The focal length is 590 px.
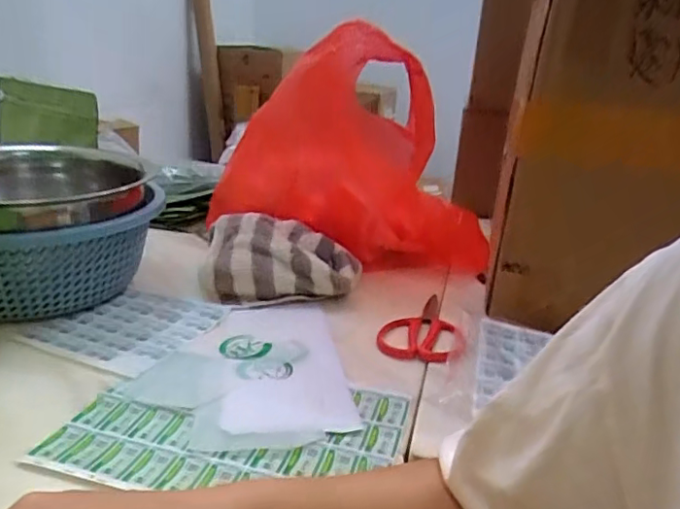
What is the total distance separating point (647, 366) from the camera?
0.249 meters

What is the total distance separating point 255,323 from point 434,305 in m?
0.253

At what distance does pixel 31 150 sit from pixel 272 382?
494 mm

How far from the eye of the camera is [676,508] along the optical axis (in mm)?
240

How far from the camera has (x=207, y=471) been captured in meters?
0.446

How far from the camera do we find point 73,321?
0.649 meters

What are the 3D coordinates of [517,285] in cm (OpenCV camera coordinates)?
(20.6, 3.6, 68.0)

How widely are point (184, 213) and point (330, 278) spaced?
0.359 meters

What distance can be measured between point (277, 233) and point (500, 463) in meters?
0.470

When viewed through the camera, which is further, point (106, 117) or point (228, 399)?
point (106, 117)

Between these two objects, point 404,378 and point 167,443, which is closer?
point 167,443

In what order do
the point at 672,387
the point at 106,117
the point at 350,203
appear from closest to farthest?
the point at 672,387 → the point at 350,203 → the point at 106,117

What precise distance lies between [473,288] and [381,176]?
8.22 inches

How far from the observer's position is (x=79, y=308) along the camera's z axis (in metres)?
0.661

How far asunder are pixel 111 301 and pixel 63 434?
24.7 cm

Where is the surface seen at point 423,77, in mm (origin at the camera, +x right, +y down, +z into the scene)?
(106, -226, 748)

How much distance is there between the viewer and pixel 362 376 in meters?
0.592

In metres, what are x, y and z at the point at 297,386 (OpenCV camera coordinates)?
(-0.040, 0.124, 0.552)

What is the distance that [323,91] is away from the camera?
0.763 m

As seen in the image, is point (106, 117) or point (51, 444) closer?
point (51, 444)

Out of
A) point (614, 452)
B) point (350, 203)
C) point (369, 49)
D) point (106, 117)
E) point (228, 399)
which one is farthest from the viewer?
point (106, 117)

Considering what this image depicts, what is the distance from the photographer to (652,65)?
1.812 ft

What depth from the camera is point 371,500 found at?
31.5 centimetres
